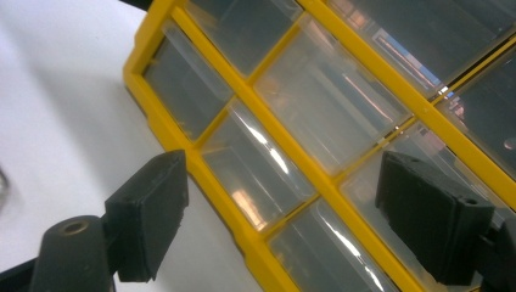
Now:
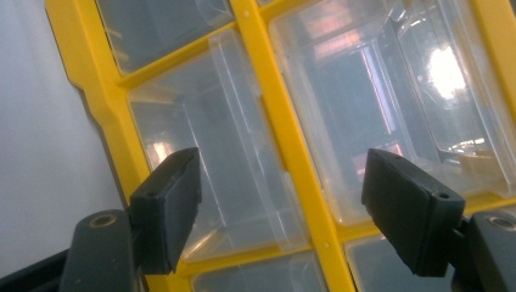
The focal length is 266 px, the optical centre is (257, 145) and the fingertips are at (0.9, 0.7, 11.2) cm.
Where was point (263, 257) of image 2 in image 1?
[295, 212]
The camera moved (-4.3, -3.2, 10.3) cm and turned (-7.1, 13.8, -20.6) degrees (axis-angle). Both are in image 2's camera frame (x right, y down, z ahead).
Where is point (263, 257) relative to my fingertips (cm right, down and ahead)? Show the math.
In image 1: (295, 212)
Lens distortion: small
Corrected for the turn = (295, 212) rotated by (7.1, -13.8, 20.6) degrees = (212, 176)
Parallax in y = 176 − 257 = -81 px
Pixels from centre = 176 − 145 = 31 px
Depth = (focal length × move down − pixels from centre × move ahead) ÷ parallax = (266 × (-3.2) − 31 × 10.3) ÷ (-81) = (-851.2 − 319.3) ÷ (-81) = -1170.5 ÷ (-81) = 14.5 cm
Right of the camera = (x − centre x) × depth ÷ focal length = (263 − 257) × 14.5 ÷ 266 = 0.3 cm
Down from the camera = (y − centre y) × depth ÷ focal length = (257 − 145) × 14.5 ÷ 266 = 6.1 cm
Offset = (right, down, depth) − fingertips = (0.3, 6.1, 14.5) − (0.9, 0.7, 11.2) = (-0.6, 5.4, 3.3) cm
If I closed now, would that point be between the fingertips? no
